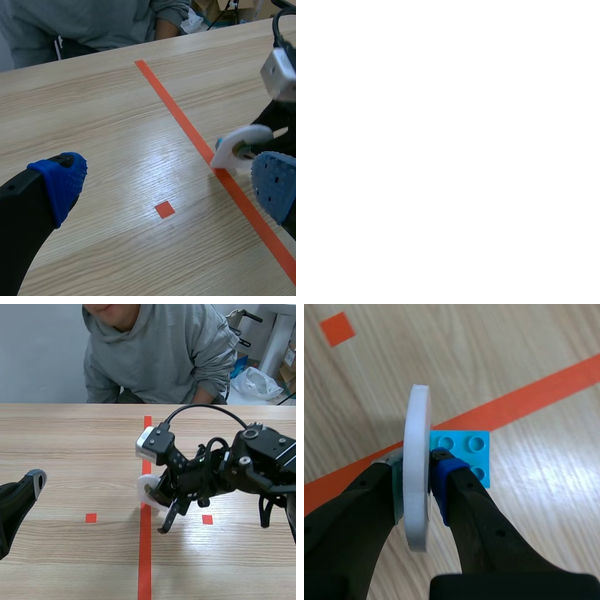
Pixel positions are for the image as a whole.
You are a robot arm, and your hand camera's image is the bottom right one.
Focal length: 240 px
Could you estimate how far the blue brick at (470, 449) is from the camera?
~0.132 m
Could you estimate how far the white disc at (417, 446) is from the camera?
~0.082 m
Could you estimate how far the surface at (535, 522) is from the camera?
~0.172 m
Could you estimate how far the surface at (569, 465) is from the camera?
~0.177 m
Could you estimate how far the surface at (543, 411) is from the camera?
~0.179 m
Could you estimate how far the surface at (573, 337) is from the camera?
~0.185 m
